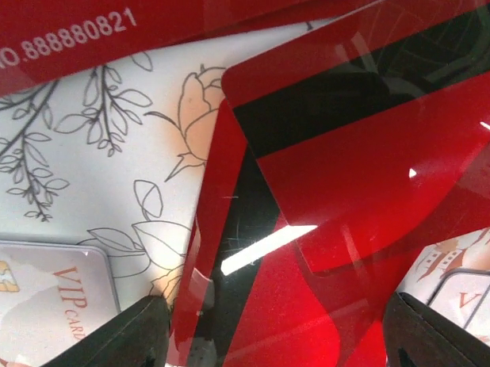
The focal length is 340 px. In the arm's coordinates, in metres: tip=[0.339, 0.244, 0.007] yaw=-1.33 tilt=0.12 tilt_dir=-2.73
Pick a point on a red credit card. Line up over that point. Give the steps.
Red credit card: pixel (13, 43)
Going straight down, the gripper lands at: (280, 313)
Offset right in the image ≈ -0.042 m
Offset up in the image ≈ 0.072 m
Image right, in the arm's axes = (cos(yaw), sin(yaw)) = (cos(-1.33), sin(-1.33)) = (0.238, -0.971)
Image up, in the arm's axes = (-sin(yaw), cos(yaw)) = (0.971, 0.238)
Move = offset right × image right + offset up × image up = -0.042 × (0.238, -0.971) + 0.072 × (0.971, 0.238) = (0.060, 0.058) m
Target = tip + move = (0.339, 0.244) + (0.060, 0.058) = (0.399, 0.302) m
Length of the move = √(0.060² + 0.058²) = 0.083 m
Already lined up (within 0.02 m)? 0.083 ≥ 0.02, so no
